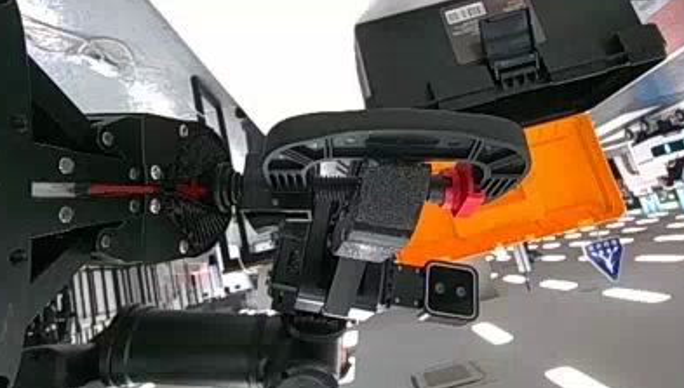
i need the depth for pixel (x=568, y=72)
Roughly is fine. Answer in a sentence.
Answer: I'd estimate 0.4 m.
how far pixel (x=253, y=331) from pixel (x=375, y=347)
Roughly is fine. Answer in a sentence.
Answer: I'd say 5.7 m.
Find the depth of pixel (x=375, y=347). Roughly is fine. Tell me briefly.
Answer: Depth: 5.6 m.
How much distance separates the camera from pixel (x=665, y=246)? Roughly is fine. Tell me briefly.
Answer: 6.1 m from the camera.
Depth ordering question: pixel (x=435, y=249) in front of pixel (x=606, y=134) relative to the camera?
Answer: yes
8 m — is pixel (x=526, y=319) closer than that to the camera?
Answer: yes
